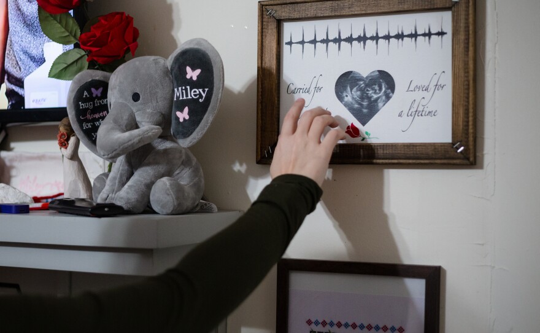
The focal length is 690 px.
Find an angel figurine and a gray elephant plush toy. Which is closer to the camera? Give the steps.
Angel figurine: at (72, 163), depth ≈ 107.1 cm
Gray elephant plush toy: at (150, 126), depth ≈ 90.2 cm
Depths: 90.2 < 107.1
Answer: gray elephant plush toy
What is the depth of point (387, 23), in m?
1.01
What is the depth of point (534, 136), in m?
0.96
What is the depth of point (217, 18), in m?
1.09
